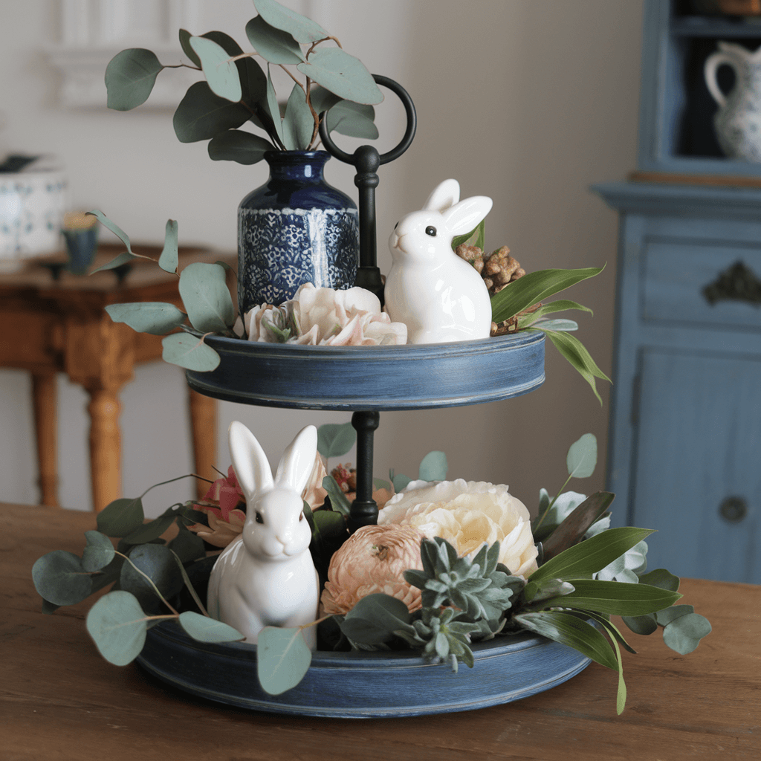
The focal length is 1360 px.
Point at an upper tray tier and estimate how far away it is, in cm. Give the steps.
Position in the image: (374, 372)
Edge pixels: (189, 378), (542, 369)
Apparent size = sqrt((542 - 189)^2 + (378 - 369)^2) = 353 px
Real size ≈ 23.7 cm
Distance from the camera = focal length * real size / apparent size = 1360 * 23.7 / 353 = 91.3 cm
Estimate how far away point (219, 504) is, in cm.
105.5
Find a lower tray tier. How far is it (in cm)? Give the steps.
Position in the image: (363, 675)
Edge pixels: (137, 661), (585, 666)
Apparent size = sqrt((585 - 137)^2 + (666 - 661)^2) = 448 px
Real size ≈ 30.1 cm
Distance from the camera = focal length * real size / apparent size = 1360 * 30.1 / 448 = 91.4 cm
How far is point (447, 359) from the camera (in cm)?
91.7
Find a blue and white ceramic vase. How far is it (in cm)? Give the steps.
Position in the image: (294, 231)
Edge pixels: (275, 303), (317, 151)
Apparent size = sqrt((317 - 275)^2 + (303 - 151)^2) = 158 px
Real size ≈ 11.5 cm
Distance from the camera = focal length * real size / apparent size = 1360 * 11.5 / 158 = 99.0 cm
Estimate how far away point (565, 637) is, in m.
0.931
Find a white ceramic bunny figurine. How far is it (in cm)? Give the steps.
Position in the image: (270, 542)
Edge pixels: (256, 640), (302, 430)
Apparent size = sqrt((302 - 256)^2 + (640 - 430)^2) = 215 px
Real size ≈ 14.6 cm
Distance from the camera = focal length * real size / apparent size = 1360 * 14.6 / 215 = 92.4 cm
